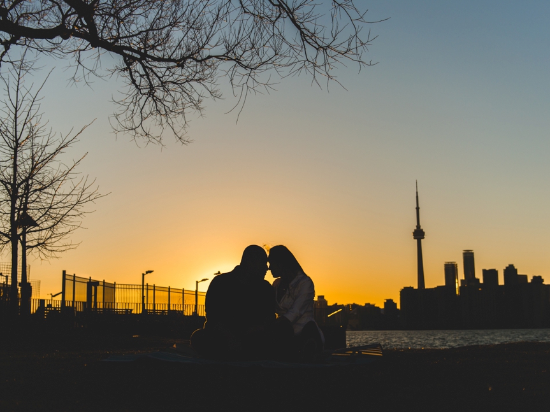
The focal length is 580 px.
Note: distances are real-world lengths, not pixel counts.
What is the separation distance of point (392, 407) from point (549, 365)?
13.1ft

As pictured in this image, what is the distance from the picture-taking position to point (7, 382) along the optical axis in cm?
565

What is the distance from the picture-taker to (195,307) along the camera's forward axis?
3830 centimetres

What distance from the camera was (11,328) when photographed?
1866cm

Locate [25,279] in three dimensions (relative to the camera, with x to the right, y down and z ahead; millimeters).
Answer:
(-9179, 2718, 21156)

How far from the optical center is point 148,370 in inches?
213

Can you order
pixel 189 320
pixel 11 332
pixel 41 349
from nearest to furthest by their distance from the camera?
pixel 41 349 < pixel 11 332 < pixel 189 320

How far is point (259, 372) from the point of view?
17.4 ft

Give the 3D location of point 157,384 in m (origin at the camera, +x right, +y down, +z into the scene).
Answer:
(-1.07, 1.62, 5.22)

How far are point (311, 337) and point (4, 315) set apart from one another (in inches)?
675

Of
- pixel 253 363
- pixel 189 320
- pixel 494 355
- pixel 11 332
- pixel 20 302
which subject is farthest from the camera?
pixel 189 320

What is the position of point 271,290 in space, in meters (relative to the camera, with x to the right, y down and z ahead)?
(-0.04, 0.89, 6.08)

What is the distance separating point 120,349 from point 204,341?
856 centimetres

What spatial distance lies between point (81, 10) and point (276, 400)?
7.31 metres

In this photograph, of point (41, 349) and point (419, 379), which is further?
point (41, 349)

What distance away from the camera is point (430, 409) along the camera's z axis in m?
4.30

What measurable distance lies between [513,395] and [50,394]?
13.0 ft

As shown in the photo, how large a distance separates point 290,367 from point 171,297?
30.5m

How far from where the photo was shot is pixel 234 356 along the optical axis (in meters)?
5.91

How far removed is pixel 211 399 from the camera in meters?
4.69

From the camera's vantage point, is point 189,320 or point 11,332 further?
point 189,320

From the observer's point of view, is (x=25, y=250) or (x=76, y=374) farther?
(x=25, y=250)

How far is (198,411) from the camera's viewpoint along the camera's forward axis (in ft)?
13.8
